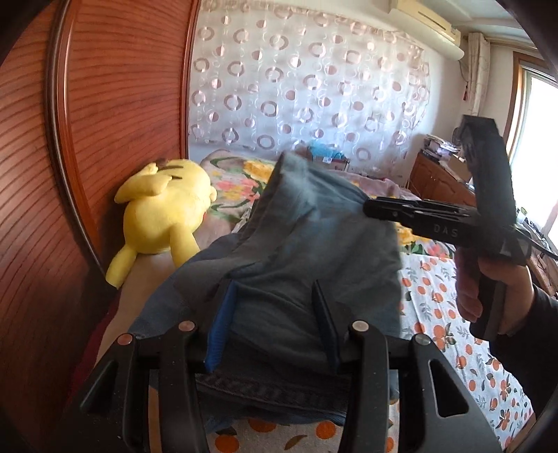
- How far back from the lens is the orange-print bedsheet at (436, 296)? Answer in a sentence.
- That's 0.280 metres.
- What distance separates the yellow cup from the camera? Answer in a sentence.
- There isn't a yellow cup in this view.
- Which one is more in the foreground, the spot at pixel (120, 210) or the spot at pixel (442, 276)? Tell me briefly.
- The spot at pixel (442, 276), by the look of it.
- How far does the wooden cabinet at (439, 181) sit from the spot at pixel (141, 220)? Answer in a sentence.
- I get 2.204 metres.
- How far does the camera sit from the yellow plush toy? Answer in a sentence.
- The camera is 0.478 metres from the yellow plush toy.
